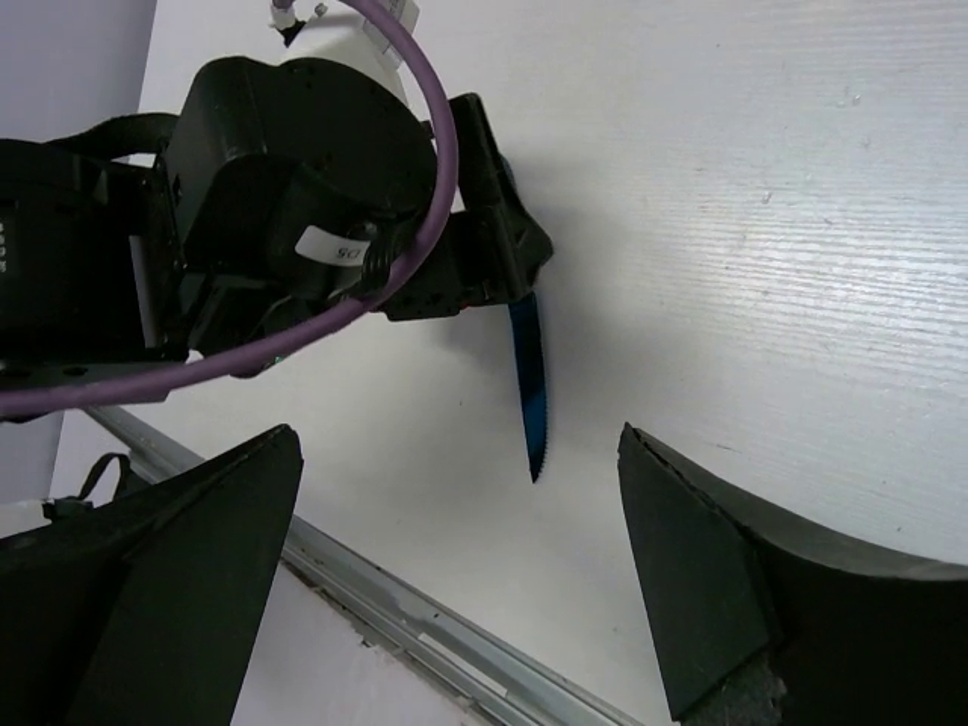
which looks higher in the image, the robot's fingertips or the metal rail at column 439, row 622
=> the robot's fingertips
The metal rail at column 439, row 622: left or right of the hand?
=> left
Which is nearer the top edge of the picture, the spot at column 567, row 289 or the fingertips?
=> the spot at column 567, row 289
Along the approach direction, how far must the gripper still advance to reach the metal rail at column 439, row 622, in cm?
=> 4 cm
